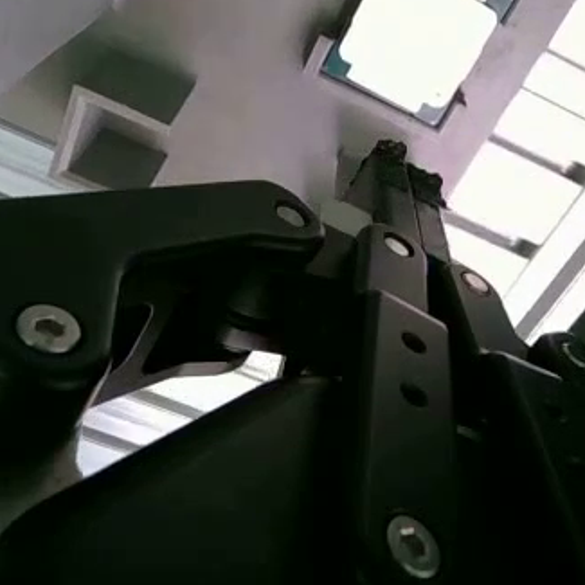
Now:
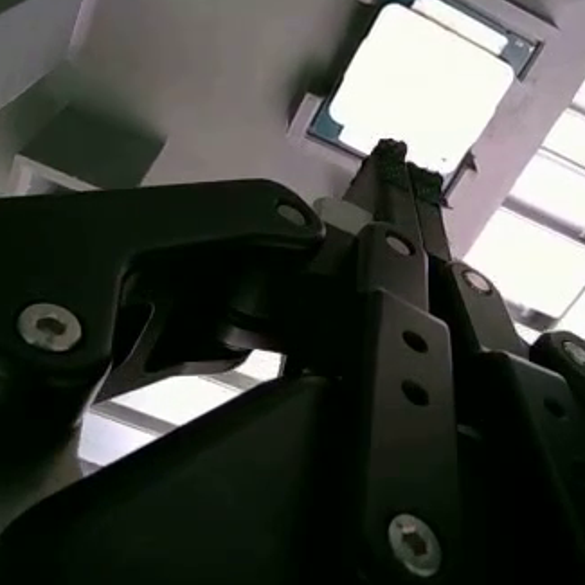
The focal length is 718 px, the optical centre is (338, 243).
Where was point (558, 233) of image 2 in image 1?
[540, 167]
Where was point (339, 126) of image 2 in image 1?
[347, 65]
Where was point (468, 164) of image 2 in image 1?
[459, 100]
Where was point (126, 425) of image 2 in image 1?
hidden
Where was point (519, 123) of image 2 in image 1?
[503, 64]
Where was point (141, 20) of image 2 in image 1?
out of view
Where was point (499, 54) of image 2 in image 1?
[485, 2]
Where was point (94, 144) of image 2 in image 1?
[136, 81]
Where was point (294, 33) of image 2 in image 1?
out of view
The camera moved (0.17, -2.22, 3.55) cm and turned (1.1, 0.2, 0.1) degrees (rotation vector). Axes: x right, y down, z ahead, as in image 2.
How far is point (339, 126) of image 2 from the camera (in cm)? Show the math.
Match in image 1: (347, 65)
Lens distortion: small
With the camera's turn undone = (347, 65) rotated by (-1.1, -0.2, -0.1) degrees = (344, 80)
Shift in y = 80 − 126 = -46 px
Pixels from centre = 80 − 243 = -163 px
Depth = (focal length × move down − pixels from centre × move ahead) ÷ shift = (718 × (-2.22) − (-163) × 3.55) ÷ (-46) = (-1593.96 − (-578.65)) ÷ (-46) = -1015.31 ÷ (-46) = 22.1 cm
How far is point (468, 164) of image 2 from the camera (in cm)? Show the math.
Match in image 1: (459, 100)
Lens distortion: small
With the camera's turn undone = (459, 100) rotated by (-1.1, -0.2, -0.1) degrees = (456, 114)
Shift in y = 114 − 164 = -50 px
Pixels from centre = 114 − 243 = -129 px
Depth = (focal length × move down − pixels from centre × move ahead) ÷ shift = (718 × (-2.22) − (-129) × 3.55) ÷ (-50) = (-1593.96 − (-457.95)) ÷ (-50) = -1136.01 ÷ (-50) = 22.7 cm
